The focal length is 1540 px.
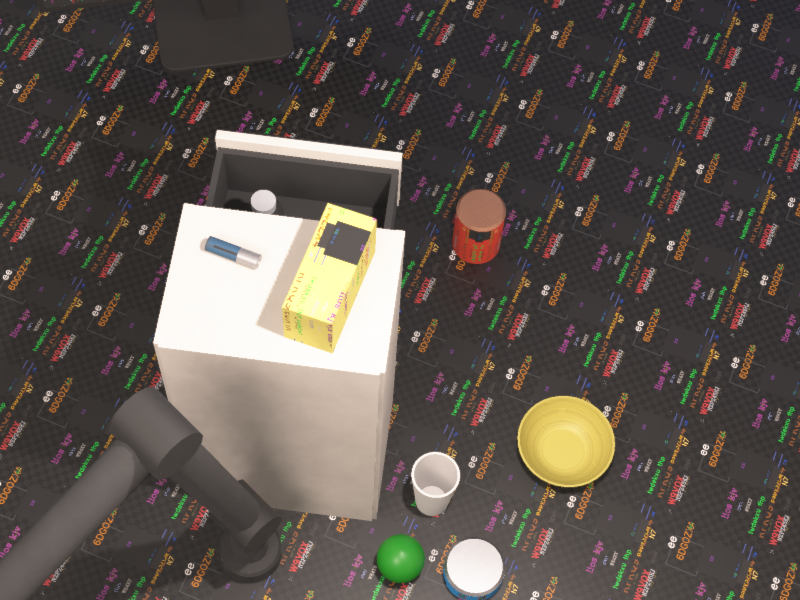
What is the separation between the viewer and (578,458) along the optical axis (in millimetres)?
2236

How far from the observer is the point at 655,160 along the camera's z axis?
247.5 centimetres

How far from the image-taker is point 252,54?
8.302 feet

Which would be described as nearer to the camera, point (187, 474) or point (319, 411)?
point (187, 474)

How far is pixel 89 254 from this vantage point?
2365mm

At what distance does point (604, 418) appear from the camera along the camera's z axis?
87.65 inches

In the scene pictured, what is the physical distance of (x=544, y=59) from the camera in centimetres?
255.7

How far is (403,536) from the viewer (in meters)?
2.121

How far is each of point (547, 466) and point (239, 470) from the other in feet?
1.502

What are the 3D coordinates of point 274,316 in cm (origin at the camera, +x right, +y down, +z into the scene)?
(-14.4, 1.9, 176.1)

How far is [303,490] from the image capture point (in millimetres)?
2108

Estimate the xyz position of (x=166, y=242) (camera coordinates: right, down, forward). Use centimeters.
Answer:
(-36.1, -8.9, 237.9)

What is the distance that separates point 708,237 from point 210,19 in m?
0.891

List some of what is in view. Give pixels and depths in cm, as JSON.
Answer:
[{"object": "battery", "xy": [233, 252], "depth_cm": 177.7}, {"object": "box", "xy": [329, 278], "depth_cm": 169.8}]

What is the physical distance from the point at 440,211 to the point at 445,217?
13mm

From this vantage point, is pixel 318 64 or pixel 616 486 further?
pixel 318 64

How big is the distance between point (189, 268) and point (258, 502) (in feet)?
1.221

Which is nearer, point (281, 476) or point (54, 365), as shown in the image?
point (281, 476)
